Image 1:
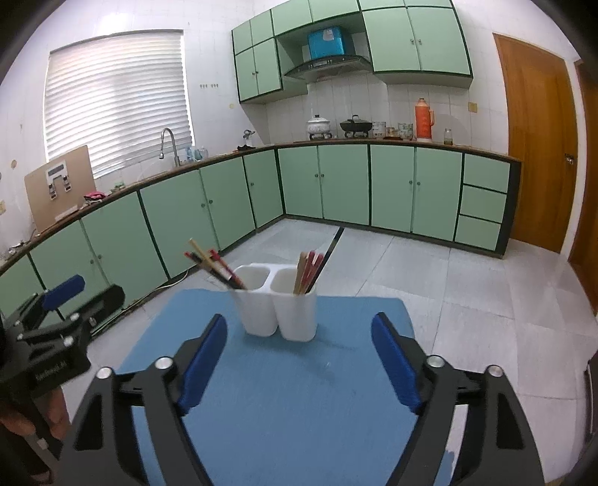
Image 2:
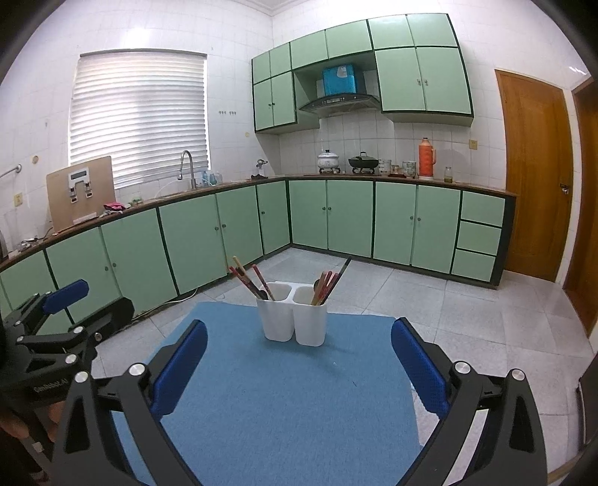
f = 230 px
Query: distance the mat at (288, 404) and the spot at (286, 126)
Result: 2.55m
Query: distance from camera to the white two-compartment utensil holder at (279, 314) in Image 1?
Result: 0.37m
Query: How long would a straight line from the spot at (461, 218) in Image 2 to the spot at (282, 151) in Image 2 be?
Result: 2.32m
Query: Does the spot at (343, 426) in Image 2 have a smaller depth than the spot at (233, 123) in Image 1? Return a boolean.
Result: true
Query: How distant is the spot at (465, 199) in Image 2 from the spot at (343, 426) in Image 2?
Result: 1.70m
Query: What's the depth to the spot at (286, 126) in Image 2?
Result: 2.26m
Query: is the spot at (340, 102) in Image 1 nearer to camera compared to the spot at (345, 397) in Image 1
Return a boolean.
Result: false
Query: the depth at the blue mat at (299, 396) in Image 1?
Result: 0.30m
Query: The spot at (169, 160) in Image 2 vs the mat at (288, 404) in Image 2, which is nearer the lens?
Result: the mat at (288, 404) in Image 2
